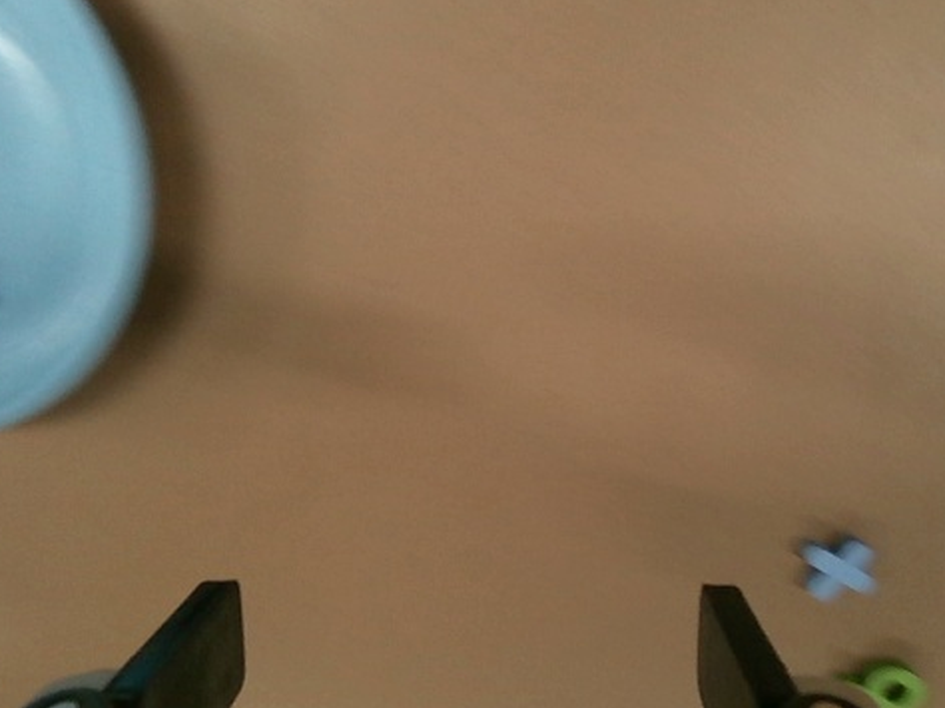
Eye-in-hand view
claw tip to the blue plate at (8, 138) distance: 24 centimetres
